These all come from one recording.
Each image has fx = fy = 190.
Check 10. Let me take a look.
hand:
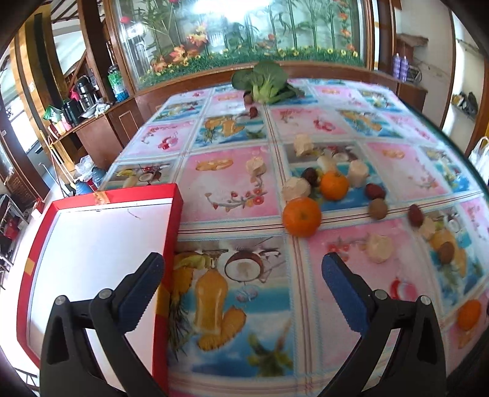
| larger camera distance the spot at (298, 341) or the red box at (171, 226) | the red box at (171, 226) |
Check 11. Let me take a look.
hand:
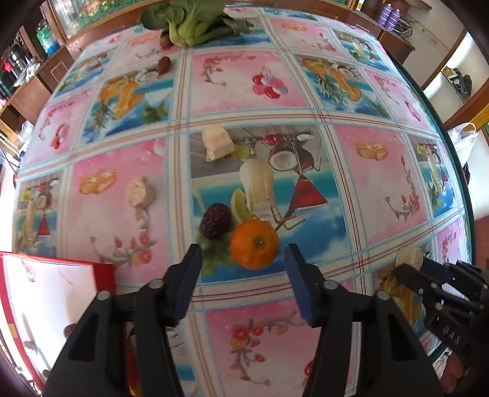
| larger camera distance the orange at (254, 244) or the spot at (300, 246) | the spot at (300, 246) |
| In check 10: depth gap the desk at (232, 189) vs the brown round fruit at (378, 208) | 6.7 cm |
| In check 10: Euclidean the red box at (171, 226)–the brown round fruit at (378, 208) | 20.7 cm |
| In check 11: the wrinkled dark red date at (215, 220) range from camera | 12.7 cm |
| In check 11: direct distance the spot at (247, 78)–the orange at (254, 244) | 18.3 cm |
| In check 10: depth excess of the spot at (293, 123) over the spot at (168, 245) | 15.3 cm |
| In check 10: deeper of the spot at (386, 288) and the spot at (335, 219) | the spot at (335, 219) |
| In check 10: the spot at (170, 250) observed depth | 16.3 cm |
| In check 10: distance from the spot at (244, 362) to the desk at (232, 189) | 17.9 cm |
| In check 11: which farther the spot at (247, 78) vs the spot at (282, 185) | the spot at (247, 78) |
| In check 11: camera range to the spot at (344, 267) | 13.3 cm |
